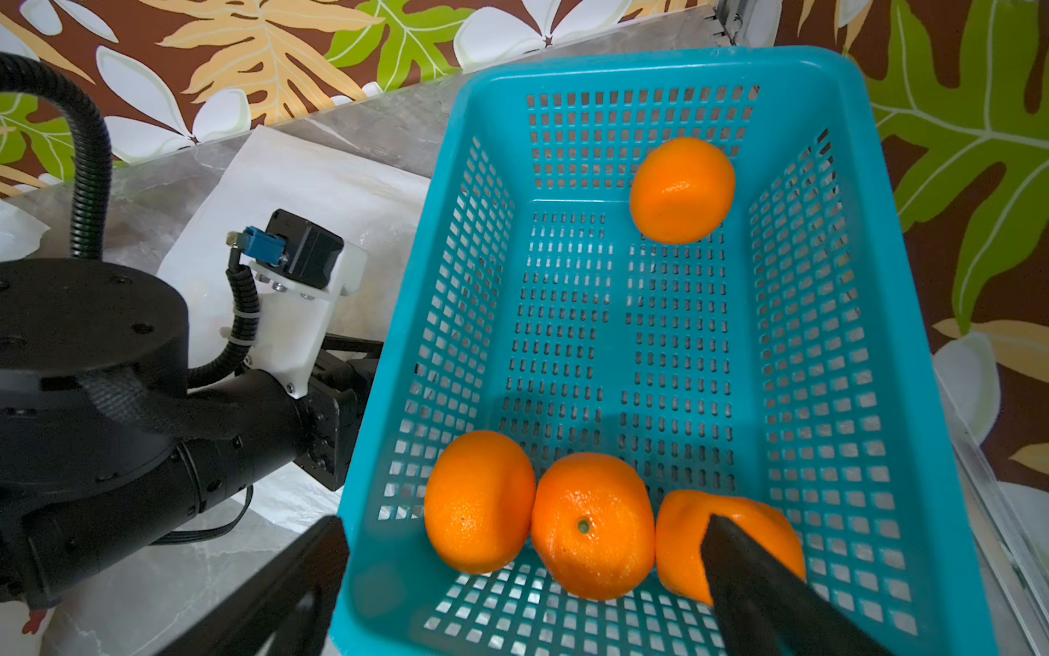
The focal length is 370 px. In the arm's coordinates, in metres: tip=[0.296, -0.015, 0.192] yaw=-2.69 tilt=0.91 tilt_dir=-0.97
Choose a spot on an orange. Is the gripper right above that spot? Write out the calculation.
Orange: at (681, 540)
Spot straight below the gripper: (563, 522)
Offset right in the picture ≈ 0.060 m
Offset up in the picture ≈ -0.006 m
Picture right, in the arm's axes = (cos(yaw), sin(yaw)) = (cos(-2.69), sin(-2.69)) = (-0.900, -0.436)
Picture up, in the arm's axes = (-sin(yaw), cos(yaw)) = (0.436, -0.900)
Move = offset right · picture right + offset up · picture up = 0.060 · (-0.900, -0.436) + (-0.006) · (0.436, -0.900) = (-0.057, -0.021) m
Target = tip + move = (0.296, -0.015) + (-0.057, -0.021) = (0.239, -0.036) m
Distance to move = √((-0.057)² + (-0.021)²) = 0.061 m
Lined up (within 0.02 m)? 0.061 ≥ 0.02, so no
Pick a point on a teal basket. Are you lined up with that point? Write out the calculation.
Teal basket: at (920, 398)
Spot straight below the gripper: (563, 522)
Offset right in the picture ≈ 0.157 m
Offset up in the picture ≈ 0.048 m
Picture right, in the arm's axes = (cos(yaw), sin(yaw)) = (cos(-2.69), sin(-2.69)) = (-0.900, -0.436)
Picture up, in the arm's axes = (-sin(yaw), cos(yaw)) = (0.436, -0.900)
Move = offset right · picture right + offset up · picture up = 0.157 · (-0.900, -0.436) + 0.048 · (0.436, -0.900) = (-0.120, -0.112) m
Target = tip + move = (0.296, -0.015) + (-0.120, -0.112) = (0.176, -0.127) m
Distance to move = √((-0.120)² + (-0.112)²) = 0.164 m
Lined up (within 0.02 m)? 0.164 ≥ 0.02, so no
